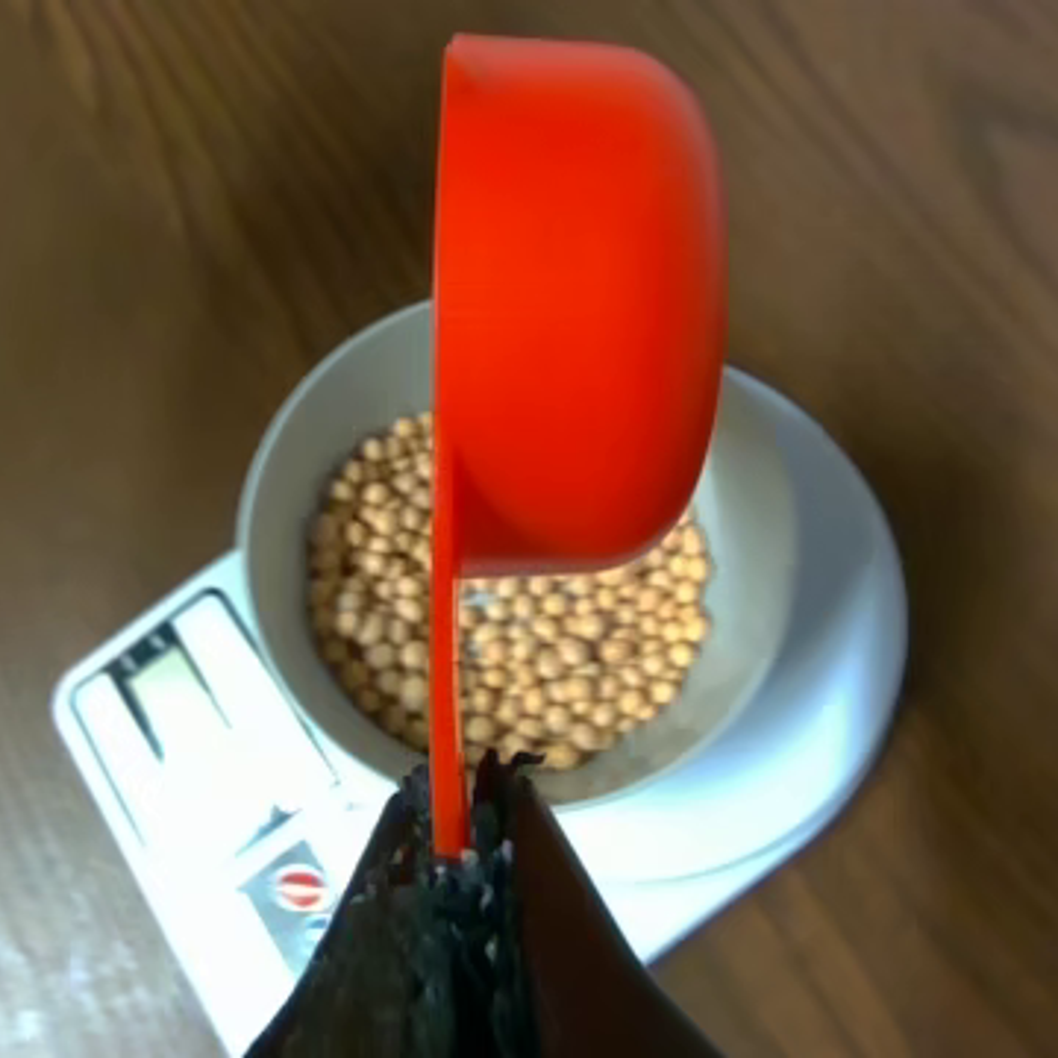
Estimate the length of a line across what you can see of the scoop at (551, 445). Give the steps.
Real size ≈ 2.8 cm
Edges: (435, 444), (706, 448)
Apparent size = √((706 - 435)² + (448 - 444)²) = 271 px
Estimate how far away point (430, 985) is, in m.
0.064
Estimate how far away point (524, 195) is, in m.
0.087
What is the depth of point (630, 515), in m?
0.098
